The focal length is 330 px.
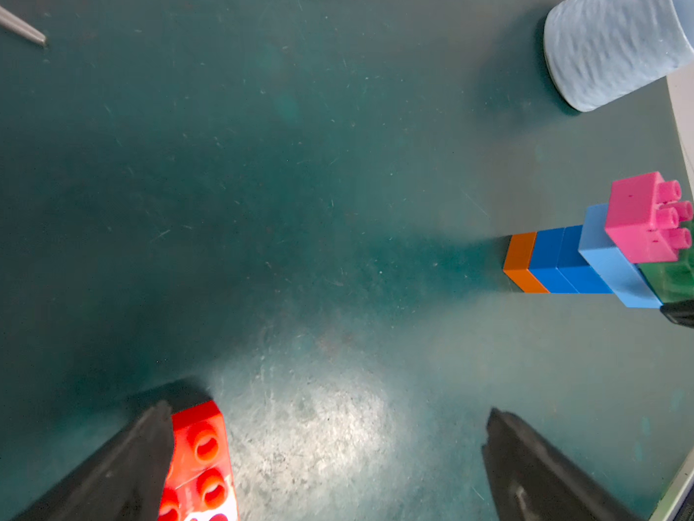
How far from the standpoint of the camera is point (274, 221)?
0.16m

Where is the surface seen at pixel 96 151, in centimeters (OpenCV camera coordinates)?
(-10.0, -4.1, 12.5)

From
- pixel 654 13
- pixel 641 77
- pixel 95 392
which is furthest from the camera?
pixel 641 77

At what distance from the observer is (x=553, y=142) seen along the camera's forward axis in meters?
0.31

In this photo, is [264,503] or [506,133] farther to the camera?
[506,133]

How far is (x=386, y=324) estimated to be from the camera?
0.19 m

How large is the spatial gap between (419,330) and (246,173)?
0.13 meters

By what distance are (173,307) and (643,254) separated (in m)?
0.23

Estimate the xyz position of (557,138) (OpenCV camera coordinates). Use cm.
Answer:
(19.2, -10.6, 31.0)

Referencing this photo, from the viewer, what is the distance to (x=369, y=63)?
7.93 inches

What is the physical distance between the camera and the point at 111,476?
6.9 centimetres

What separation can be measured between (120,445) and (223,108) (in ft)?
0.44

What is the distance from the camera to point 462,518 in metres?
0.21

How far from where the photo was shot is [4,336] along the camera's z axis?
0.11 m

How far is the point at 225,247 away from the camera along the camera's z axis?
0.489 ft

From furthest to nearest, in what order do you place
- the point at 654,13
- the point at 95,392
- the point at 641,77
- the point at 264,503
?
the point at 641,77 → the point at 654,13 → the point at 264,503 → the point at 95,392

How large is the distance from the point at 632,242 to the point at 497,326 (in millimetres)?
94

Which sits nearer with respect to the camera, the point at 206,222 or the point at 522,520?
the point at 522,520

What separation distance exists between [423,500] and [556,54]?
34.3cm

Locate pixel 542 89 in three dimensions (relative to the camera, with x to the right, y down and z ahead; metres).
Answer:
(0.177, -0.146, 0.305)

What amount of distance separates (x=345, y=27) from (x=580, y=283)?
211mm

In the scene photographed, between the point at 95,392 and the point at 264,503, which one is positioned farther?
the point at 264,503

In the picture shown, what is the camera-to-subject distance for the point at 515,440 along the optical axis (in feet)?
0.29
